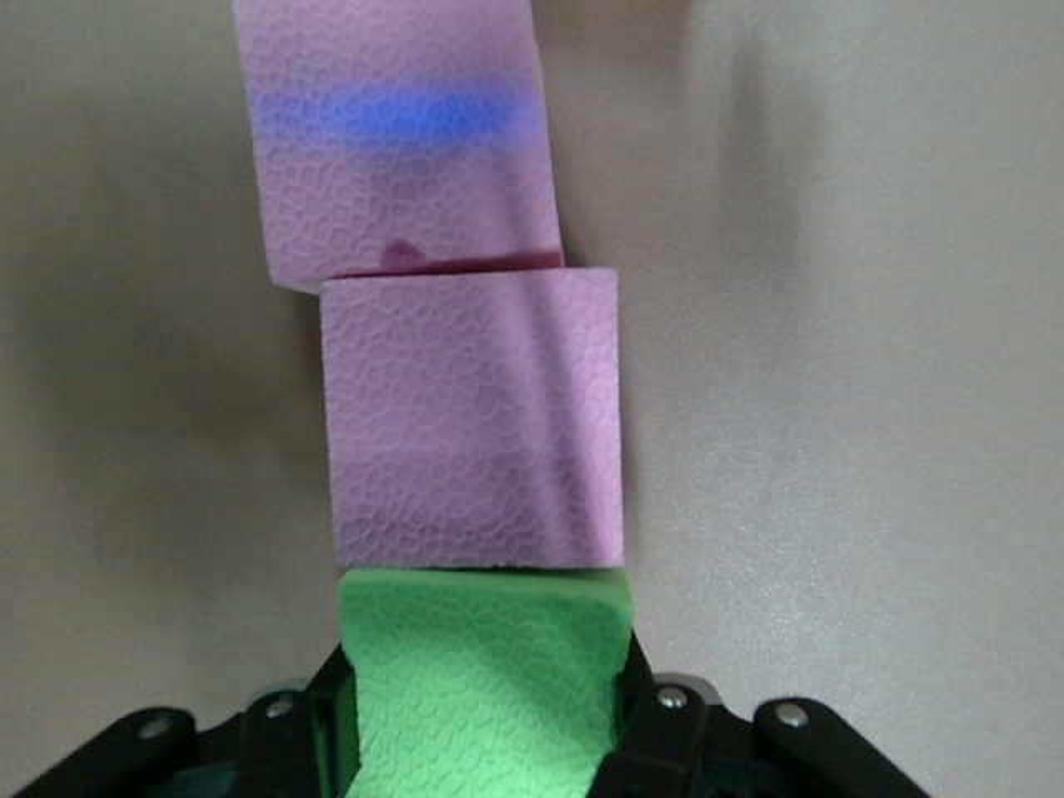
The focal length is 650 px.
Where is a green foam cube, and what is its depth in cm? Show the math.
Location: (486, 674)
Edges: (353, 683), (615, 683)
Span in pixels = 615 - 353 = 262 px
Actual span ≈ 5.1 cm
Depth = focal length × actual span / span in pixels = 650 × 5.1 / 262 = 12.7 cm
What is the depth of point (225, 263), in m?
0.189
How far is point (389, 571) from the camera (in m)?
0.132
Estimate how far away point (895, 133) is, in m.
0.172
